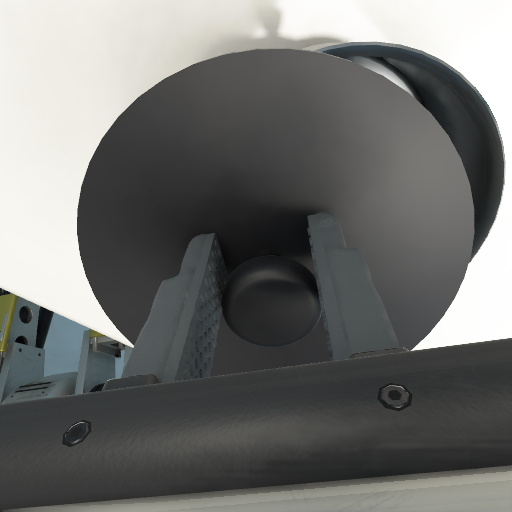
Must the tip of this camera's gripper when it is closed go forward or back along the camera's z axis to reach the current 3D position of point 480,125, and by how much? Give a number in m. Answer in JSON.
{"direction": "forward", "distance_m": 0.039}

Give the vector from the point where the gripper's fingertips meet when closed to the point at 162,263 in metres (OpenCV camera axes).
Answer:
(-0.042, 0.007, 0.007)

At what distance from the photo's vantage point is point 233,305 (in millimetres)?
134

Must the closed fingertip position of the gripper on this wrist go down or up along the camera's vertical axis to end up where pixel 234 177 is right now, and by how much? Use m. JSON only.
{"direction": "up", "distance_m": 0.024}

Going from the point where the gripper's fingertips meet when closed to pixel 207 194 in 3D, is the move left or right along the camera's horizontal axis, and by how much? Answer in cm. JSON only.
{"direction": "left", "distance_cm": 2.2}

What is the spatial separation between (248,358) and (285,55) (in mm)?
129

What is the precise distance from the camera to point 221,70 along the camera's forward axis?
0.125 meters

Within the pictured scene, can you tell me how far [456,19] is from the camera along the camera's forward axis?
0.249 metres

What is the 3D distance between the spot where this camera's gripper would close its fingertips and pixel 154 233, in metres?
0.044

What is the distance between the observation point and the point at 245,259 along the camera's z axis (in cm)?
15.6

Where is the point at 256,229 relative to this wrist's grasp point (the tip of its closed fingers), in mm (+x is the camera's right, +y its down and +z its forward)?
(-4, -6, -3)

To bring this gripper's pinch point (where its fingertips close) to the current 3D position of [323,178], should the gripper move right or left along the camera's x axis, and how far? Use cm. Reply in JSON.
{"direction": "right", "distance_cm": 2.0}

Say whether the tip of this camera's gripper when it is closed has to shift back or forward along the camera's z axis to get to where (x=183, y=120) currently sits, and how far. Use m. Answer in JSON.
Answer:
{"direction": "back", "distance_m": 0.020}

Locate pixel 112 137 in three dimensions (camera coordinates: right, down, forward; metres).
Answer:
(-0.050, -0.042, 0.137)

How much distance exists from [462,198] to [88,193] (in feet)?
0.459

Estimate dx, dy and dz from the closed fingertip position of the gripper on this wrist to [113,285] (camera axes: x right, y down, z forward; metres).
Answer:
(-0.065, 0.017, 0.016)

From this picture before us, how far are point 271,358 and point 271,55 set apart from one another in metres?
0.128

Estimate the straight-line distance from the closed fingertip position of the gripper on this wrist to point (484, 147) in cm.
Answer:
13.3

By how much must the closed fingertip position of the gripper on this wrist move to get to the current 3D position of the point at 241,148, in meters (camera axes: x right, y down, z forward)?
(-0.009, -0.033, -0.017)

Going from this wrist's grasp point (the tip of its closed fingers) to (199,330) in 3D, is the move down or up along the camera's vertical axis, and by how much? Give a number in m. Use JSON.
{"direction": "down", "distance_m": 0.025}
